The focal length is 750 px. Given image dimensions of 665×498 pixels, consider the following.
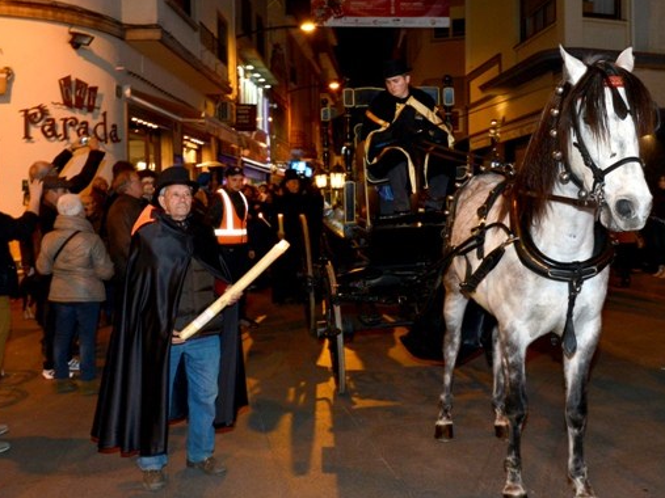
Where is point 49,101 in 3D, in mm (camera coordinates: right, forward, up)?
(-4952, 13057, 2578)

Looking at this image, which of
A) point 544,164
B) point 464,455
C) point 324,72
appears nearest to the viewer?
point 544,164

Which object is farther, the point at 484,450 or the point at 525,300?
the point at 484,450

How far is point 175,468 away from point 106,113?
34.5ft

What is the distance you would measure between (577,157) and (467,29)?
2195cm

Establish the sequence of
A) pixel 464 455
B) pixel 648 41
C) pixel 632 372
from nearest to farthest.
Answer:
pixel 464 455 < pixel 632 372 < pixel 648 41

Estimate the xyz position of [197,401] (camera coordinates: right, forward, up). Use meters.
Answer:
(-0.89, 4.90, -1.00)

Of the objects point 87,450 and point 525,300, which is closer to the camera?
point 525,300

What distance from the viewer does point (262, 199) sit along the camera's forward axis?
1827 centimetres

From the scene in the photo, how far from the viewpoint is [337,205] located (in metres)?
10.8

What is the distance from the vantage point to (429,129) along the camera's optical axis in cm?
668

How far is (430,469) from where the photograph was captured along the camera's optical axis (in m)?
4.95

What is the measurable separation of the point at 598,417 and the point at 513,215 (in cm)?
248

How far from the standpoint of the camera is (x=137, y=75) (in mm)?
15666

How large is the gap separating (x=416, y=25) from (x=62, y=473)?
53.0ft

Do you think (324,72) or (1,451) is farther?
(324,72)

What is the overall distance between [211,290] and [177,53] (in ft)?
41.9

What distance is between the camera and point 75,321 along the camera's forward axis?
7.32m

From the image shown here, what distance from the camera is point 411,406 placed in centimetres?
647

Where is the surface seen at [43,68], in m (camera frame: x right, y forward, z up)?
(-5.03, 13.02, 3.14)

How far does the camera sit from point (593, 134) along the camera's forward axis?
368 centimetres

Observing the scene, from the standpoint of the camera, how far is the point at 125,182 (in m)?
7.86

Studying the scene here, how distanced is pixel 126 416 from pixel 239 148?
77.2 ft
